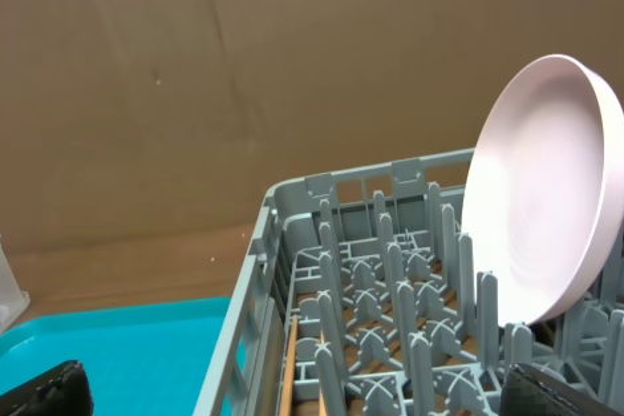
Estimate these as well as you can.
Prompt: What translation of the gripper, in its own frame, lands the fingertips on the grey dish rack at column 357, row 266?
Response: Right: 2.1 in, down: 4.6 in and forward: 10.2 in

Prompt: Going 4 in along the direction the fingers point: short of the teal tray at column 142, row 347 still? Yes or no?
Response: Yes

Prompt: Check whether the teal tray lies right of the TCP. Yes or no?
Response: No

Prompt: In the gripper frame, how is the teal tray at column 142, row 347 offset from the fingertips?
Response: Left: 5.0 in, down: 6.5 in and forward: 8.2 in

